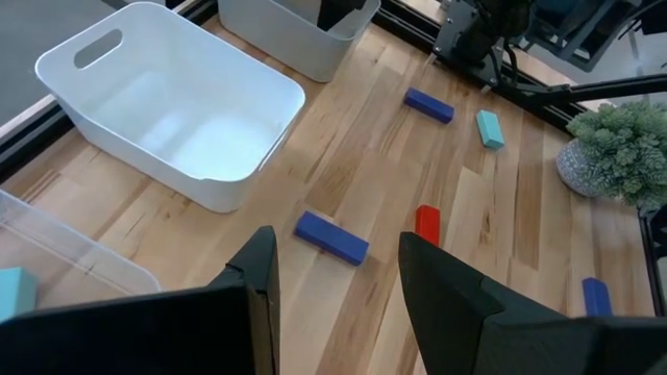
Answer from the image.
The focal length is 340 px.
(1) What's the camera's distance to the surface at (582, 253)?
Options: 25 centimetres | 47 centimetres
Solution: 47 centimetres
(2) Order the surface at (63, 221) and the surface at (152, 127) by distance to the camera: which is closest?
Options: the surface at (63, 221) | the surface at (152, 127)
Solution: the surface at (63, 221)
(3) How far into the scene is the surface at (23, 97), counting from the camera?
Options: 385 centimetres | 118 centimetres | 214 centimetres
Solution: 118 centimetres
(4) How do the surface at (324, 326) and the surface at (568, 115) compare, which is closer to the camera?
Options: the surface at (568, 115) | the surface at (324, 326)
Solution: the surface at (324, 326)
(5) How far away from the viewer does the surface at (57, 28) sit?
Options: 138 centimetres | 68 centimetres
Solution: 138 centimetres
